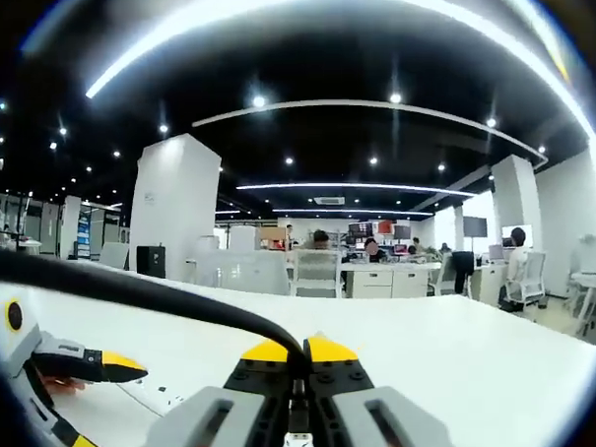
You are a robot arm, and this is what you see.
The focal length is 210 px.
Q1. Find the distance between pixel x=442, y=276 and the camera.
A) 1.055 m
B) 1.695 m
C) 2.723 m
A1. B

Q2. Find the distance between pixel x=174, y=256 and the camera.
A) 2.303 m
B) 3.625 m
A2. A

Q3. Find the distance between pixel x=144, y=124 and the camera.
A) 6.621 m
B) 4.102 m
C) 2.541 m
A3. C

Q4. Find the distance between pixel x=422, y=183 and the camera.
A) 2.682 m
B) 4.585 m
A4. B

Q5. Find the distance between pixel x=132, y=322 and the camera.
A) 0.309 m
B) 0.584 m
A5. A

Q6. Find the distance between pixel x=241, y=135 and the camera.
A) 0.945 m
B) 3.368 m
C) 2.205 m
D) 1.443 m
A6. B

